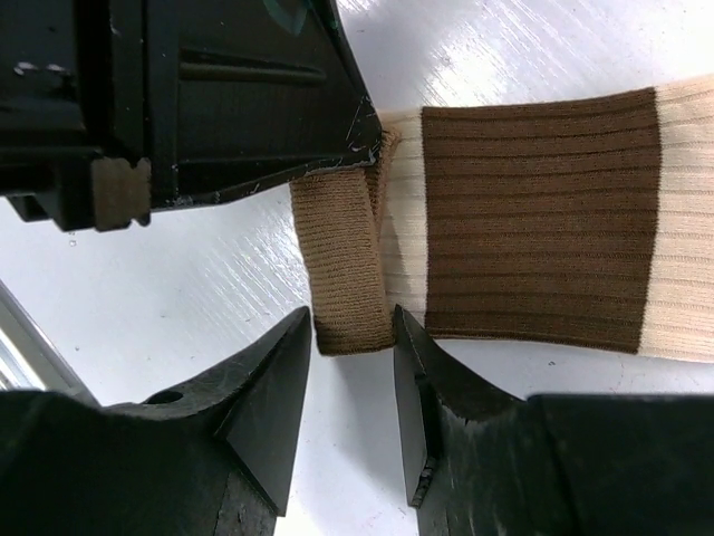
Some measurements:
Please give distance of pixel x=108, y=223 from the socks at pixel x=537, y=212. Answer in inches. 4.7 inches
Please give distance of pixel x=345, y=418 from pixel x=568, y=104. Answer in inches. 5.1 inches
Please give distance of pixel x=192, y=142 from pixel x=434, y=323. Answer in inches. 3.8 inches
Please give distance of pixel x=215, y=112 from pixel x=472, y=68. Answer in inches. 3.6 inches
